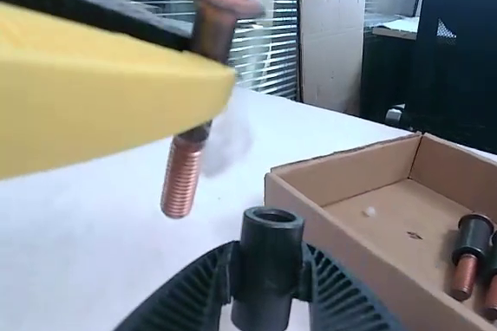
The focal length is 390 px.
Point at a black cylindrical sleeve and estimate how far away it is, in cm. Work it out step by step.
Pixel: (271, 278)
Edge pixels: (239, 269), (297, 275)
Size in pixels = √((297 − 239)² + (275 − 269)²) = 58 px
True size ≈ 1.8 cm
Depth = focal length × true size / size in pixels = 390 × 1.8 / 58 = 12.1 cm
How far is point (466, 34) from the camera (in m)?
0.605
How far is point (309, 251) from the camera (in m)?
0.122
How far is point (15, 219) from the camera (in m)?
0.274
